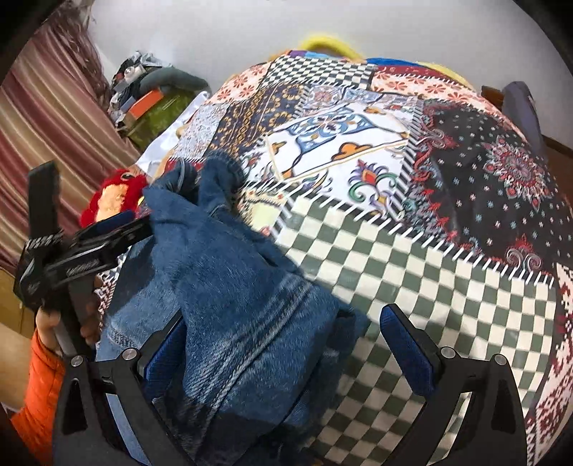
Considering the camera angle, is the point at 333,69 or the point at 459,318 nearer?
the point at 459,318

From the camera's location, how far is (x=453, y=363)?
0.054 m

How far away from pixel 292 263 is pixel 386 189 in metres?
0.103

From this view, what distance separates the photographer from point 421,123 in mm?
200

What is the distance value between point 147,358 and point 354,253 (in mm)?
151

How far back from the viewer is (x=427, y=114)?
0.208 meters

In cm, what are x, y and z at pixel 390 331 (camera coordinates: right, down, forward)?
(5.0, 4.4, 9.4)

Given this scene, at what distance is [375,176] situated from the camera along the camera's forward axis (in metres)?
0.181

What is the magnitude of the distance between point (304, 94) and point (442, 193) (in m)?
0.307

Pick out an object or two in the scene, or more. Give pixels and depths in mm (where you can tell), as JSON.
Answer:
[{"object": "striped curtain", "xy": [53, 125]}, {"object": "jeans", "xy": [233, 286]}, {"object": "orange sleeve", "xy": [39, 394]}, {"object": "bedspread", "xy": [429, 286], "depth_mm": 139}]

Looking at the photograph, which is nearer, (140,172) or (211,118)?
(211,118)

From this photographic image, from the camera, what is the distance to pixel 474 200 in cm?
14.9

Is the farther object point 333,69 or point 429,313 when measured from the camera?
point 333,69

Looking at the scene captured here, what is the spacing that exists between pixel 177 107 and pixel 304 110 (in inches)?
55.78

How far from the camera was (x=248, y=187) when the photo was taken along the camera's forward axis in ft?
0.738

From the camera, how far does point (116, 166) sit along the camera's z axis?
126.9cm

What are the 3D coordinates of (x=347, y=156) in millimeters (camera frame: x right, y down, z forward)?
(56, -82, 195)

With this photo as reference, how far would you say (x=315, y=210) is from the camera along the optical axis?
0.183 metres
